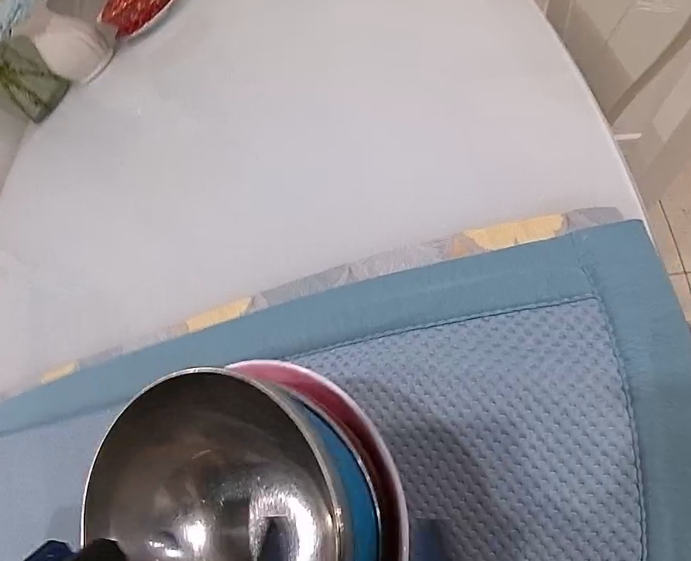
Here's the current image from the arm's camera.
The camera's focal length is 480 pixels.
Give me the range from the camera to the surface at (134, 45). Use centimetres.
about 54.0 cm
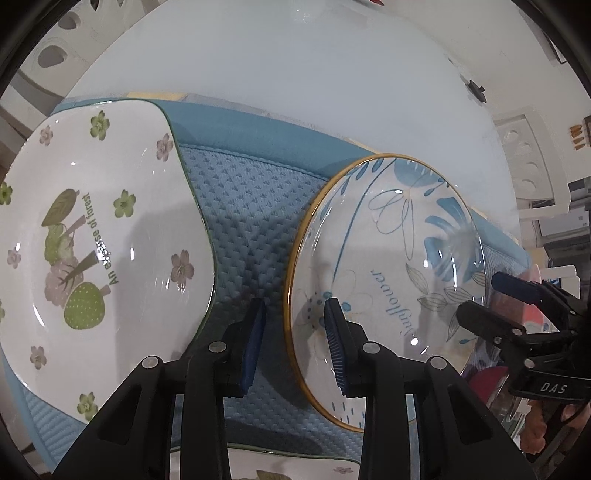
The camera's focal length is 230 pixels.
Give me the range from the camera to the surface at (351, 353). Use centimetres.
about 7.7 cm
